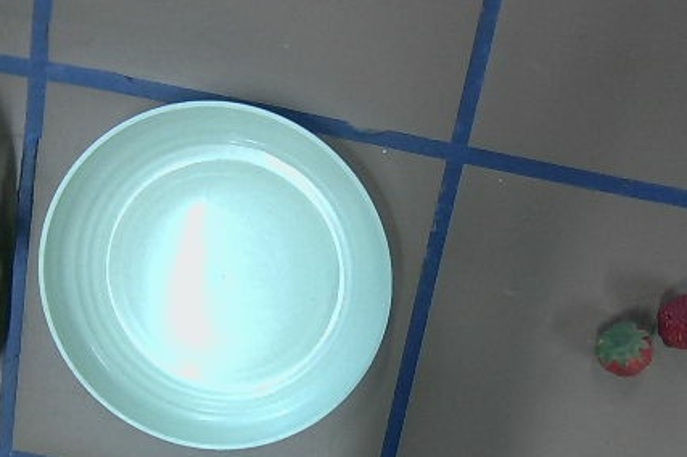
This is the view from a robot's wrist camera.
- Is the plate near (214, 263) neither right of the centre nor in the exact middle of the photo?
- yes
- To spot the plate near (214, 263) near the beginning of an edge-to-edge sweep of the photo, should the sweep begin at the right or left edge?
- left
